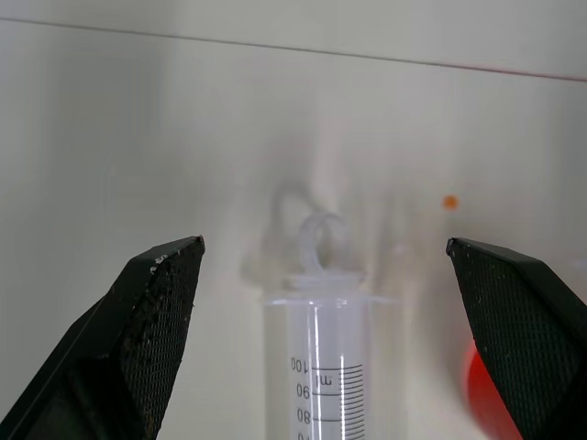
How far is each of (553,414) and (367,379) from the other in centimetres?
12.9

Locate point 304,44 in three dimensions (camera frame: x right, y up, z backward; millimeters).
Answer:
(8, 109, -218)

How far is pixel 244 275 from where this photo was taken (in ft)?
0.63

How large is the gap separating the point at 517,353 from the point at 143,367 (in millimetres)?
72

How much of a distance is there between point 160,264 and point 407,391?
0.16 m

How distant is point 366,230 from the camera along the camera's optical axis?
0.20 meters

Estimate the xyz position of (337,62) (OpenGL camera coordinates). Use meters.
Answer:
(0.028, 0.097, -0.216)

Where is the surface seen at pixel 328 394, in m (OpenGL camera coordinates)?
(0.019, -0.087, -0.180)

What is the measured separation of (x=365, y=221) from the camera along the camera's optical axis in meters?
0.20

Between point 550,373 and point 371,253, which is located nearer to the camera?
point 550,373

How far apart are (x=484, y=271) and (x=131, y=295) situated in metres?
0.08

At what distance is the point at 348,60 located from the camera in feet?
0.71

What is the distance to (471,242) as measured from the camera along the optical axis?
3.72 inches

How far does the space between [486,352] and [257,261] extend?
0.425 feet

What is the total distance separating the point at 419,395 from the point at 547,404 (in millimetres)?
134

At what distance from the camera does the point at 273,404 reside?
18.0 cm

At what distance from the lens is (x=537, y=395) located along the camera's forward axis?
6.5cm

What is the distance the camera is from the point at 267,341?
0.18 meters

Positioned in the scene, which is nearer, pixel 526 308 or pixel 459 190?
pixel 526 308

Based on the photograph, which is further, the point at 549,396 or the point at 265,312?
the point at 265,312

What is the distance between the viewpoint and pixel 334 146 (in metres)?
0.21
